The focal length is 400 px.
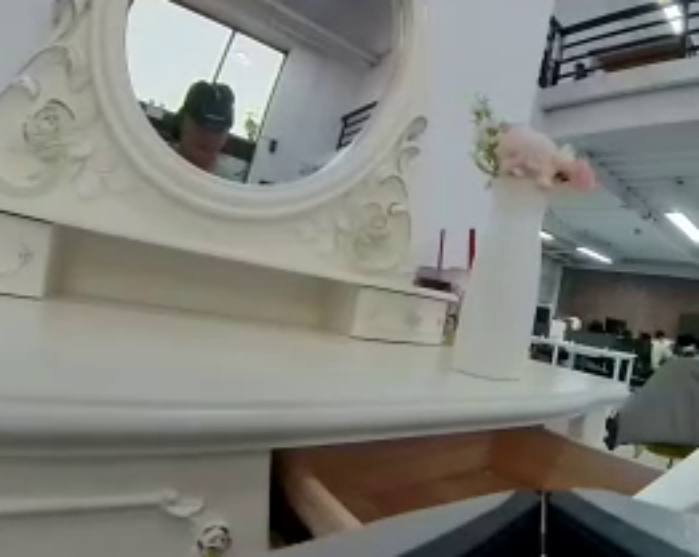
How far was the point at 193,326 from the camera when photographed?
486 millimetres

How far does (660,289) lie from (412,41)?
5085 mm

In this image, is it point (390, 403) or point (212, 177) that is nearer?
point (390, 403)

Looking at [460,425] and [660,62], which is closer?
[460,425]

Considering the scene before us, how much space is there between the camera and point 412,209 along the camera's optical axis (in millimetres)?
772

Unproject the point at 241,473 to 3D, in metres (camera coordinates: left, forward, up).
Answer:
(0.076, 0.264, -0.121)

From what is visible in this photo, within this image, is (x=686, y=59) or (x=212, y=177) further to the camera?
(x=686, y=59)

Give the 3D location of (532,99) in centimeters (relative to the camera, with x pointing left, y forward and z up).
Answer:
(-44.2, 94.7, 48.7)

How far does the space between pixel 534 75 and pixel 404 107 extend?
1.594 ft

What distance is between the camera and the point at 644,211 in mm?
3389

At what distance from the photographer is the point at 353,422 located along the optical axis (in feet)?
0.929

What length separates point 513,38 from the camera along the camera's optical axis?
0.891 meters

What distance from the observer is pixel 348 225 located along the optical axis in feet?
2.355

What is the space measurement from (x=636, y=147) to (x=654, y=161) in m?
0.296

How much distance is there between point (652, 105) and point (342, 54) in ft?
9.278

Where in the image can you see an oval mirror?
(262, 22)

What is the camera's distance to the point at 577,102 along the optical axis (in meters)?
2.915

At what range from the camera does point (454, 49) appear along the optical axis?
0.792 meters

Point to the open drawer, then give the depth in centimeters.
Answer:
[409, 478], 34.2 centimeters
